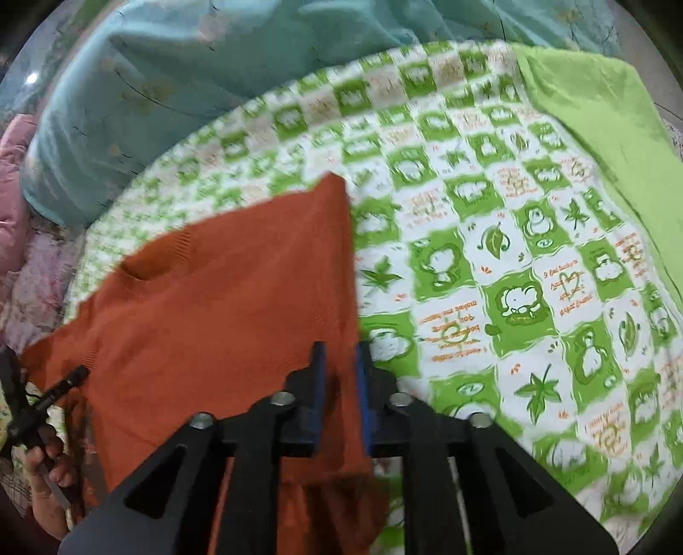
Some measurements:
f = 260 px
Q: Locate any sheet and estimate the distance from the camera (centimetres).
A: (x=512, y=299), 12.7 cm
Q: Please determine how far apart the surface at (x=549, y=240) and the surface at (x=270, y=364) are. Use centimetres.
A: 19.9
Q: Work out how far the surface at (x=303, y=86) is from the camera's viewpoint. Use centimetres.
A: 25.2
Q: At which pixel can you see the sweater, and how far away, in centimetres?
A: (x=222, y=299), 19.9 cm
